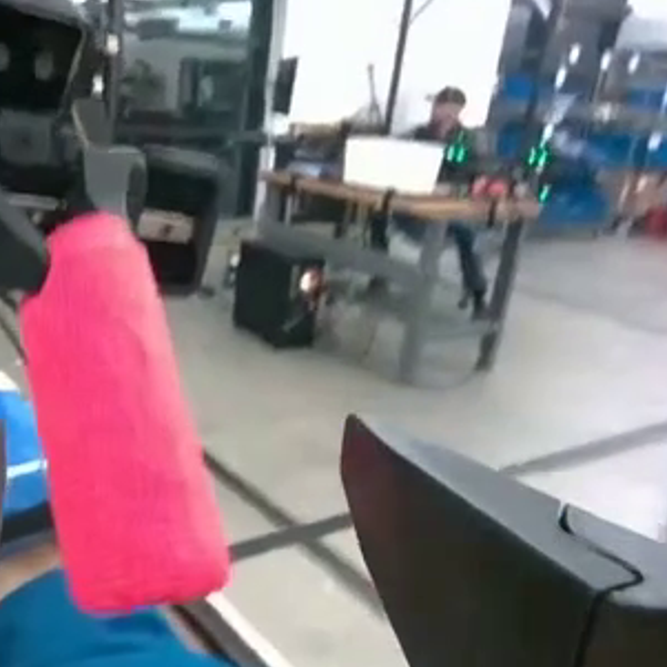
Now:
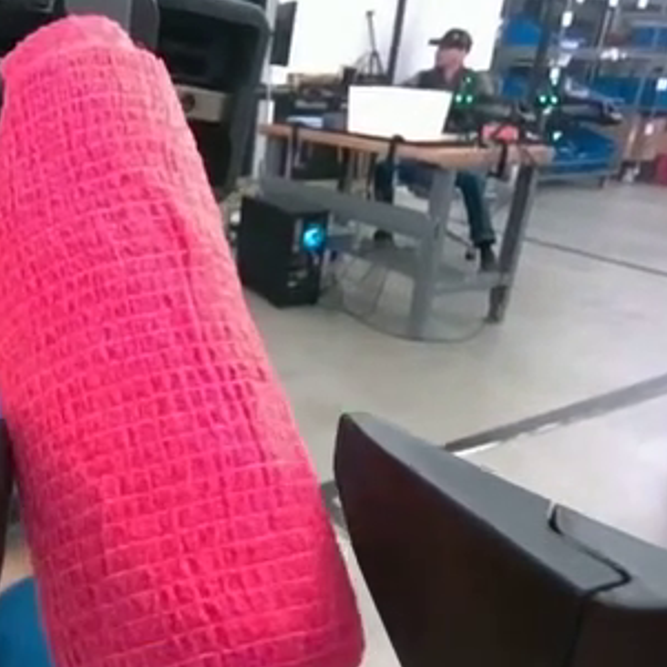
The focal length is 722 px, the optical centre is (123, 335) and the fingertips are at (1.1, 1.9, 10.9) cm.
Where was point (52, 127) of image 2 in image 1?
[77, 288]
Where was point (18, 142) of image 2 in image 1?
[58, 293]
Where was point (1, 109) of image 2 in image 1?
[48, 272]
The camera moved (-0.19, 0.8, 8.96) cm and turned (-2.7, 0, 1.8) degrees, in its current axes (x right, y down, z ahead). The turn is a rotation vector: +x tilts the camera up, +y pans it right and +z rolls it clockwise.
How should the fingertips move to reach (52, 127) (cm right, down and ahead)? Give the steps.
Same point in image 1: (77, 288)
Lens distortion: small
Corrected for the turn = (77, 288) rotated by (2.7, 0, -1.8) degrees = (75, 255)
Parallax in y = 255 − 127 = 128 px
Pixels from centre = 255 − 335 = -80 px
Depth = (focal length × move down − pixels from centre × move ahead) ÷ parallax = (722 × 0.8 − (-80) × 8.96) ÷ 128 = (577.6 − (-716.8)) ÷ 128 = 1294.4 ÷ 128 = 10.1 cm
Right of the camera = (x − centre x) × depth ÷ focal length = (52 − 123) × 10.1 ÷ 722 = -1.0 cm
Down from the camera = (y − centre y) × depth ÷ focal length = (127 − 335) × 10.1 ÷ 722 = -2.9 cm
From the fingertips = (right, down, depth) − fingertips = (-1.0, -2.9, 10.1) − (1.1, 1.9, 10.9) = (-2.1, -4.8, -0.8) cm
Between the fingers? no
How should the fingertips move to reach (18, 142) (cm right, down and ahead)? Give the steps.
Same point in image 1: (58, 293)
Lens distortion: small
Corrected for the turn = (58, 293) rotated by (2.7, 0, -1.8) degrees = (56, 261)
Parallax in y = 261 − 142 = 119 px
Pixels from centre = 261 − 335 = -74 px
Depth = (focal length × move down − pixels from centre × move ahead) ÷ parallax = (722 × 0.8 − (-74) × 8.96) ÷ 119 = (577.6 − (-663.04)) ÷ 119 = 1240.64 ÷ 119 = 10.4 cm
Right of the camera = (x − centre x) × depth ÷ focal length = (18 − 123) × 10.4 ÷ 722 = -1.5 cm
Down from the camera = (y − centre y) × depth ÷ focal length = (142 − 335) × 10.4 ÷ 722 = -2.8 cm
From the fingertips = (right, down, depth) − fingertips = (-1.5, -2.8, 10.4) − (1.1, 1.9, 10.9) = (-2.6, -4.7, -0.5) cm
Between the fingers? no
